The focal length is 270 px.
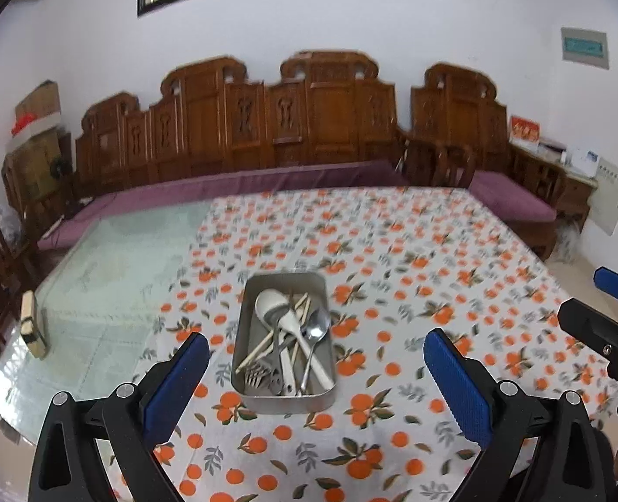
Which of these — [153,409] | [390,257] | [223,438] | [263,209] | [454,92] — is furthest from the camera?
[454,92]

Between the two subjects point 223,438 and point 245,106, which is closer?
point 223,438

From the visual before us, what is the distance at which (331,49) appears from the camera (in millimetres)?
1146

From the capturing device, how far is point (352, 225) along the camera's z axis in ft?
2.075

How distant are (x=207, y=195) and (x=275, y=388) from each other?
3.395 ft

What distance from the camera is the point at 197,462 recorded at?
0.726ft

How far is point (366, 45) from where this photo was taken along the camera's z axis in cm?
112.7

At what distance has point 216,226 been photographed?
664 mm

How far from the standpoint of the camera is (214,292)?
464 mm

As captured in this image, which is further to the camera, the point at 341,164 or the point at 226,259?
the point at 341,164

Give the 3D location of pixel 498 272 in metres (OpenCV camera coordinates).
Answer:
(0.402, 0.043, 0.464)

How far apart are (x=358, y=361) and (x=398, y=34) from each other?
1.614 meters

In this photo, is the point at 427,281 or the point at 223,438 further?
the point at 427,281

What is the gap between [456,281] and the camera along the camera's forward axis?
0.455m

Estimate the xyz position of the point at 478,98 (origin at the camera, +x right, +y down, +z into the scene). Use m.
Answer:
(1.026, -0.944, 1.197)

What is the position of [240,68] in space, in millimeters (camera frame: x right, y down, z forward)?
(-375, -985, 1169)

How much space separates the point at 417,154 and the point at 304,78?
721 millimetres

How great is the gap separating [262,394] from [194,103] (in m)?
1.489

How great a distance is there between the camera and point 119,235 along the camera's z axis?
0.677m

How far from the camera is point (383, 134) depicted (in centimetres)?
131.7

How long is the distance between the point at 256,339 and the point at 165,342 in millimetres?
155

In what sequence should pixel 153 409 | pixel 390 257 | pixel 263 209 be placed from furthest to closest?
1. pixel 263 209
2. pixel 390 257
3. pixel 153 409

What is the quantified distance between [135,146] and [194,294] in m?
1.400
